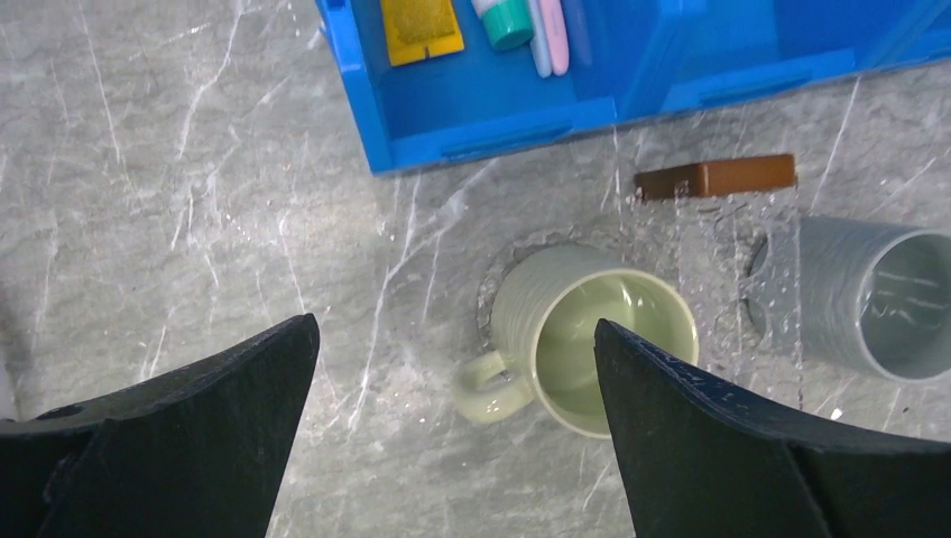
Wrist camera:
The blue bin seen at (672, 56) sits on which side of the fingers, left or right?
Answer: right
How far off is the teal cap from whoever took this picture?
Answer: 10.9 in
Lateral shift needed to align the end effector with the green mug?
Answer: right: 2.1 in
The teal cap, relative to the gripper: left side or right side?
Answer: right
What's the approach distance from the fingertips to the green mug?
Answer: 2.6 in
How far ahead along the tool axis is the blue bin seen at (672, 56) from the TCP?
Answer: 5.9 in
